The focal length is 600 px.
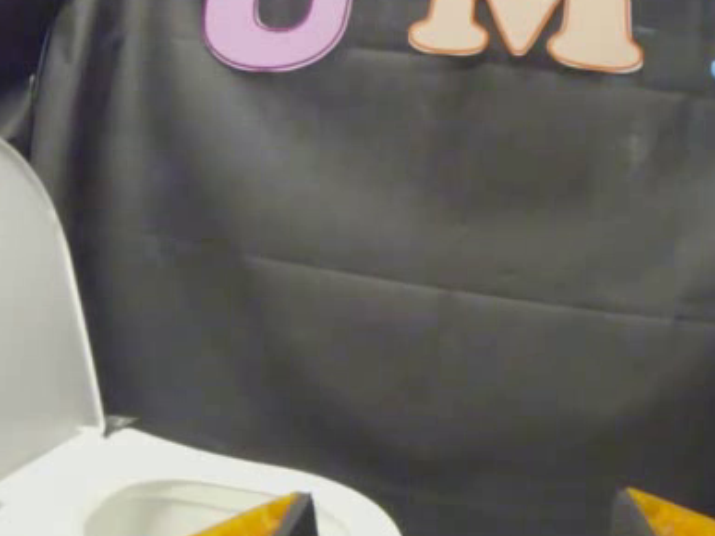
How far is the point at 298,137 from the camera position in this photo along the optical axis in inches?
33.07

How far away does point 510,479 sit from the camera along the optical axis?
31.95 inches

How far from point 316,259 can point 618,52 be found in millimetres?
551

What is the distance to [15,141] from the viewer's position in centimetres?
86.0

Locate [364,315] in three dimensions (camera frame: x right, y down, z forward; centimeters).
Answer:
(0.9, 7.6, 83.8)

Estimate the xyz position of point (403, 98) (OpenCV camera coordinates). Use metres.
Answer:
(0.059, -0.272, 0.807)

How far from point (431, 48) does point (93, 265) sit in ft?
2.178

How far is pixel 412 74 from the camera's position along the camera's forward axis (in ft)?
2.629

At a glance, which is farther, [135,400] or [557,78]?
[135,400]

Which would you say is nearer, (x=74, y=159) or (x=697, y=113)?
(x=697, y=113)

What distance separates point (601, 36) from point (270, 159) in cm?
52.2

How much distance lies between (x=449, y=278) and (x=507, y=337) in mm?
123

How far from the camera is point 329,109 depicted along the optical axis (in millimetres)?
829

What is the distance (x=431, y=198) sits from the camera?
2.658ft

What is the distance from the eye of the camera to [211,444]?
90.9 centimetres

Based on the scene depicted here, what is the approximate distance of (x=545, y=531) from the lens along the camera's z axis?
80.5 centimetres
